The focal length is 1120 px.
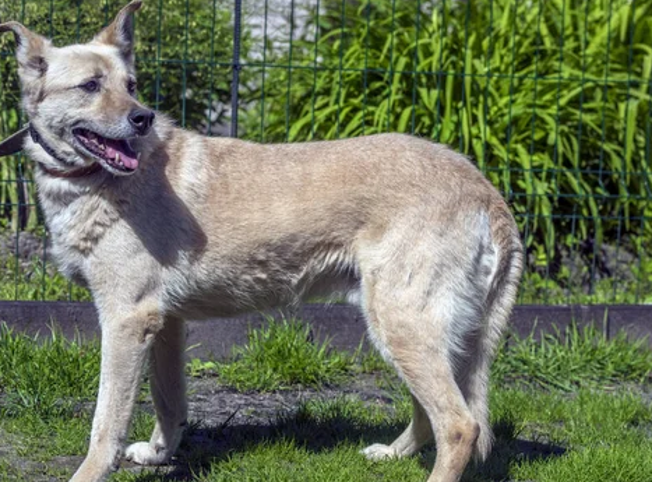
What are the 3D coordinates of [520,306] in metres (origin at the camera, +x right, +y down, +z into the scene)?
(1.10, 0.37, 6.40)

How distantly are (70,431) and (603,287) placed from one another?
3.85m

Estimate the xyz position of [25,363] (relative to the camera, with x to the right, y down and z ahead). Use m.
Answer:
(-1.42, 0.58, 5.26)

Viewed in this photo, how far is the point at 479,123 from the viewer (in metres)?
7.42

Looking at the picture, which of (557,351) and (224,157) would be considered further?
(557,351)

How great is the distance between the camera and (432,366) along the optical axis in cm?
408

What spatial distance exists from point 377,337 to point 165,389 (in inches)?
39.0

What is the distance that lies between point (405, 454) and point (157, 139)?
1641 millimetres

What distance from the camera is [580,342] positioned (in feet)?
20.6

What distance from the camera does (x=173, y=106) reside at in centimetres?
712

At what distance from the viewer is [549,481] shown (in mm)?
4287

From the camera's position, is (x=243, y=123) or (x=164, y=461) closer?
(x=164, y=461)

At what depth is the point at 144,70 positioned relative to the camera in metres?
6.72

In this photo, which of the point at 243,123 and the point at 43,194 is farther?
the point at 243,123

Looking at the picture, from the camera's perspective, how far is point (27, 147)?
4.31 m

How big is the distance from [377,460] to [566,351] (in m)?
1.98

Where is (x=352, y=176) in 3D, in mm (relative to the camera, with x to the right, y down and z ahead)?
(100, -243, 4258)

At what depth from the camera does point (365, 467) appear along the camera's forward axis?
4.48 m

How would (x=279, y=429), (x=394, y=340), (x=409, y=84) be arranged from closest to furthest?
(x=394, y=340) → (x=279, y=429) → (x=409, y=84)

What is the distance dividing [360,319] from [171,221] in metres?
2.18

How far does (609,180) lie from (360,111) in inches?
72.2

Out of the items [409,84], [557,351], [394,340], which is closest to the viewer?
[394,340]

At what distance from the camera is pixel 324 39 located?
8.40 meters
